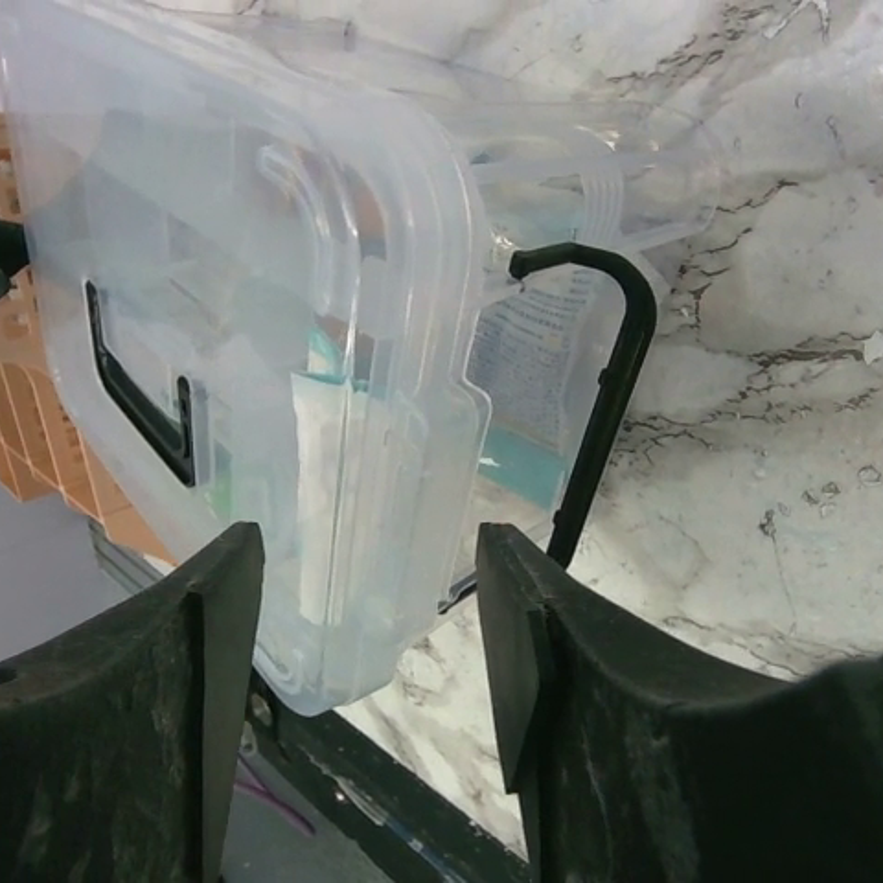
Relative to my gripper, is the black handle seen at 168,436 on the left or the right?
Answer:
left
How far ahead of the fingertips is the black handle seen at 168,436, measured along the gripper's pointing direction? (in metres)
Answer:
0.072
